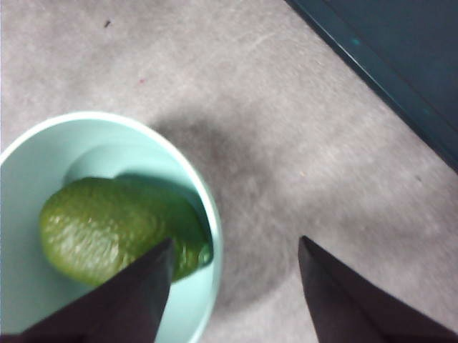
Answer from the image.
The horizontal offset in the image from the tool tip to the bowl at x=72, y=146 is 8.2 cm left.
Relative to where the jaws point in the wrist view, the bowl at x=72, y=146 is 2.5 cm up.
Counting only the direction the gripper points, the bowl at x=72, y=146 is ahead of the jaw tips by 5.1 cm.
